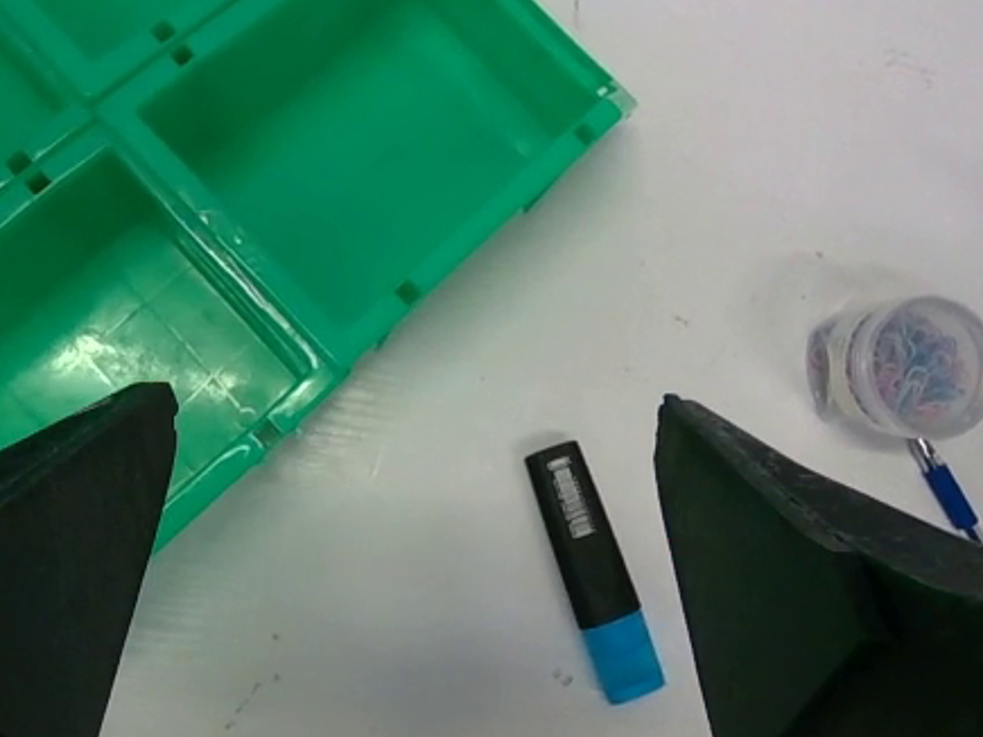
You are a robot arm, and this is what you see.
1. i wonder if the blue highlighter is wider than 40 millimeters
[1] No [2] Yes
1
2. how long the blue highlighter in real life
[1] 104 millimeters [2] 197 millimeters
1
